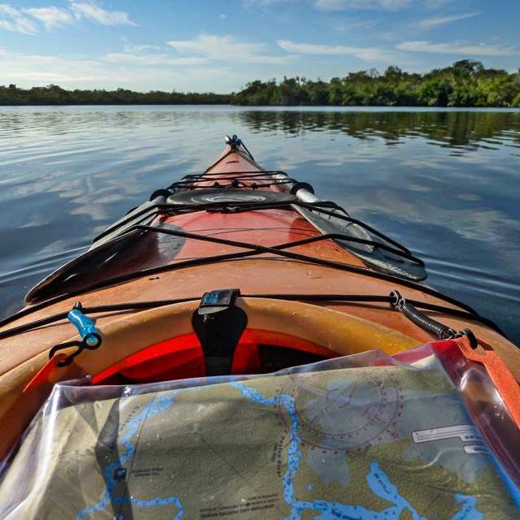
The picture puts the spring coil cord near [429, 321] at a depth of 596 millimeters.
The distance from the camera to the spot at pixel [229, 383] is 480 millimeters.
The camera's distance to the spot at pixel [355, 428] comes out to 446 millimeters.
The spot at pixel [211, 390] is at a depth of 474 millimeters.
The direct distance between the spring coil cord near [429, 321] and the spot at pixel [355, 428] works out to 193 millimeters.
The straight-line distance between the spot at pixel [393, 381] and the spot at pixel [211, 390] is 149 millimeters.
